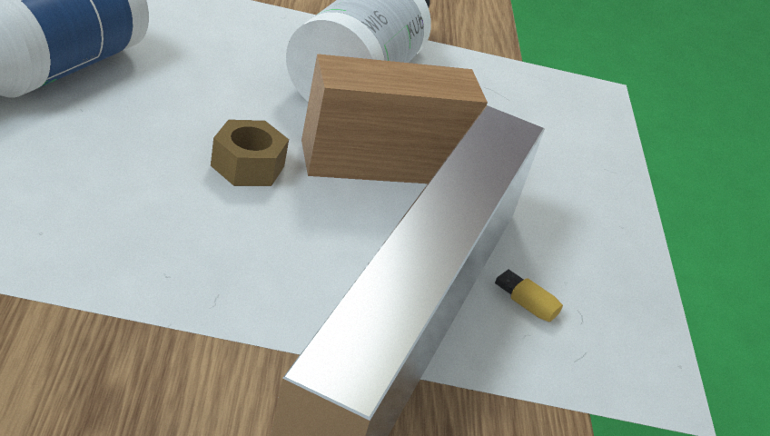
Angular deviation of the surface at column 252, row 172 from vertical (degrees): 0°
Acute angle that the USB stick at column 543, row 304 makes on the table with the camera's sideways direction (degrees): 41°
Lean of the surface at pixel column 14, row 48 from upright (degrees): 23°
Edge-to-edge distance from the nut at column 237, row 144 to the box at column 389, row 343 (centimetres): 9.5 cm
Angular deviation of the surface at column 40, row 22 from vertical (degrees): 45°
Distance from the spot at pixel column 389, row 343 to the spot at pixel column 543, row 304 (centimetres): 15.0 cm
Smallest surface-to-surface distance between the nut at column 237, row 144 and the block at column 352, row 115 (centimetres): 1.4 cm
